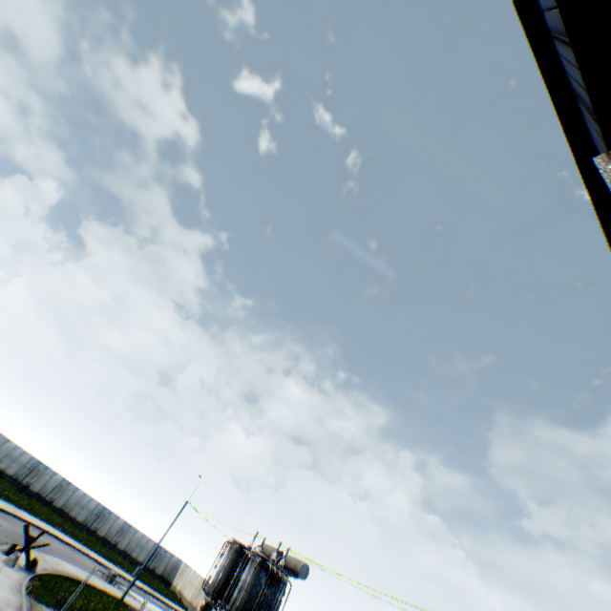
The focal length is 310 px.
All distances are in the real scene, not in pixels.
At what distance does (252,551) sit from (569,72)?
80.8 ft

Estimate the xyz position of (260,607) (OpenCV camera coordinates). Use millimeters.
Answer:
(-2272, 15137, 15305)

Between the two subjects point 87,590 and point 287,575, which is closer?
point 287,575

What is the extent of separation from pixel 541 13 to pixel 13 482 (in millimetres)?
60887

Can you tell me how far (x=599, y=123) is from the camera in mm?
4160

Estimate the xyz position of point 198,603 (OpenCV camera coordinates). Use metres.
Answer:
(-14.34, 39.83, 40.78)

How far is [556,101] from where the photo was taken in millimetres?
7707

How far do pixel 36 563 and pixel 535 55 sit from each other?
33045 millimetres

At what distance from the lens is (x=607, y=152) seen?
168 inches

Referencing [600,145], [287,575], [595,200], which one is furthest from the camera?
[287,575]

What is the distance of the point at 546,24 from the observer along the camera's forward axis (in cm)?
687

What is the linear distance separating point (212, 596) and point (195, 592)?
121 feet

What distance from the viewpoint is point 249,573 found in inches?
639

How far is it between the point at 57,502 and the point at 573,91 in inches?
2401

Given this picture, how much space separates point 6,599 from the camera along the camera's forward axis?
13.6 meters

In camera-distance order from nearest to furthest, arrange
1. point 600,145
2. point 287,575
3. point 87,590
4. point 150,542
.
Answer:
point 600,145, point 287,575, point 87,590, point 150,542

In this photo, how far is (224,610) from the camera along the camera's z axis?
15609 millimetres

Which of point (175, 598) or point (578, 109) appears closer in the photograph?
point (578, 109)

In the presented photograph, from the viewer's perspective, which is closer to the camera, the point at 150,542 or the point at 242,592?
the point at 242,592

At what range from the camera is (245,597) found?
15539mm

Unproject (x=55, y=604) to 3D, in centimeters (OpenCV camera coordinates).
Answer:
(-1336, 1601, 1634)

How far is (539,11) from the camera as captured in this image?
7188 mm

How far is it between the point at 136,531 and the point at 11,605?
4066cm
